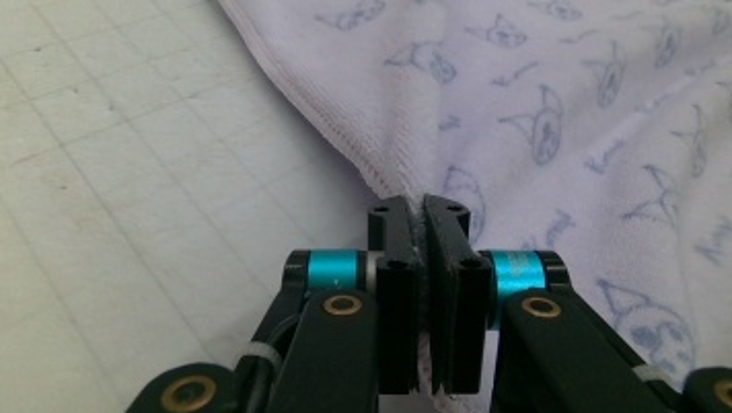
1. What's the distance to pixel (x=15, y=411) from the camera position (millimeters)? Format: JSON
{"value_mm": 94}
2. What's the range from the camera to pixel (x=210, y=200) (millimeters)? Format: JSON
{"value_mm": 134}
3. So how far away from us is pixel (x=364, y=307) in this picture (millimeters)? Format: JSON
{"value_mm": 69}
